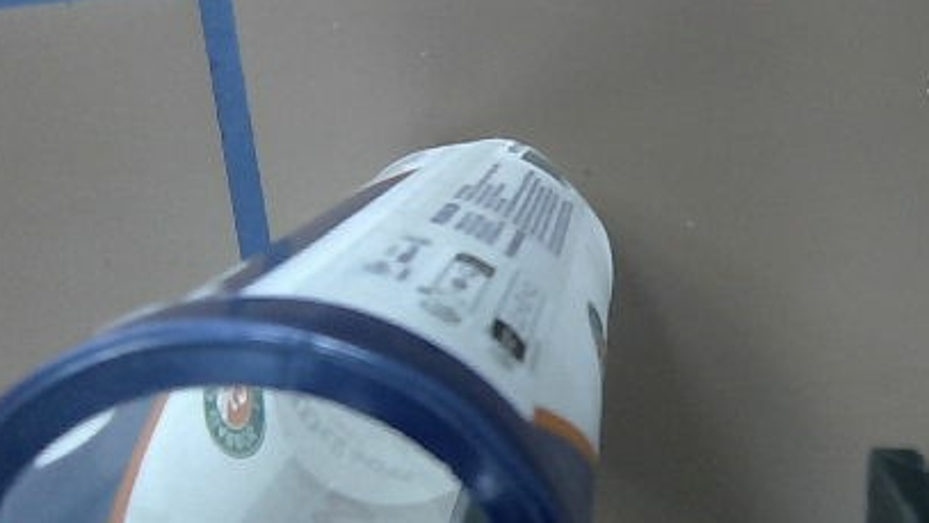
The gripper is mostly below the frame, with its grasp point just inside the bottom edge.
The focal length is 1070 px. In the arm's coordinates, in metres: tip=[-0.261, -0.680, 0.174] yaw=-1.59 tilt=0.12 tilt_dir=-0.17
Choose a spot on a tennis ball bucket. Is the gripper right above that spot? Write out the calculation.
Tennis ball bucket: at (466, 254)
Spot straight below the gripper: (666, 326)
Error right in the image ≈ -0.036 m
Error up in the image ≈ 0.038 m
Image right, in the arm's axes = (cos(yaw), sin(yaw)) = (cos(-1.59), sin(-1.59)) = (-0.019, -1.000)
Image up, in the arm's axes = (-sin(yaw), cos(yaw)) = (1.000, -0.019)
Move = error right * image right + error up * image up = -0.036 * (-0.019, -1.000) + 0.038 * (1.000, -0.019) = (0.039, 0.035) m
New position = tip + move = (-0.261, -0.680) + (0.039, 0.035) = (-0.222, -0.645) m
Distance to move = sqrt(0.039^2 + 0.035^2) = 0.052 m
Lined up (within 0.02 m)? 0.052 >= 0.02, so no
